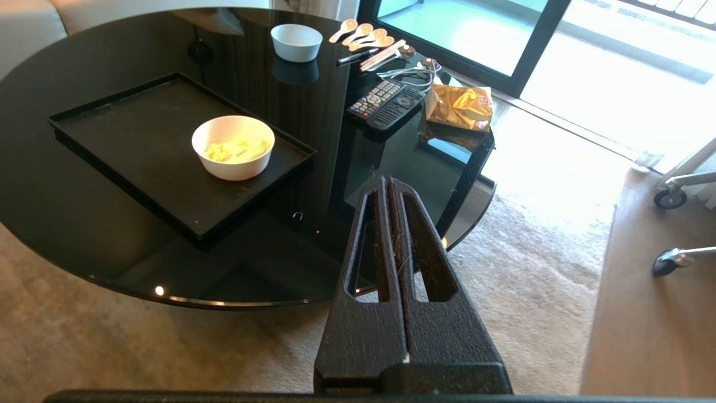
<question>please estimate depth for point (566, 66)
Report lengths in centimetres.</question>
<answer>Approximately 210.4 cm.</answer>
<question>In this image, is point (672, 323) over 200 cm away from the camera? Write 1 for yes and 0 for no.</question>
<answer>0</answer>
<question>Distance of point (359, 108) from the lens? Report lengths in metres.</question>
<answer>Approximately 0.735 m.</answer>
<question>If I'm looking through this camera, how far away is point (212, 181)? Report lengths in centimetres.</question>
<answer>Approximately 54.3 cm.</answer>
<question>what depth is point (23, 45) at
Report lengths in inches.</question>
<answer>Approximately 36.2 in.</answer>
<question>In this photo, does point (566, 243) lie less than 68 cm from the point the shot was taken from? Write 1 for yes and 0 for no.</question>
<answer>0</answer>
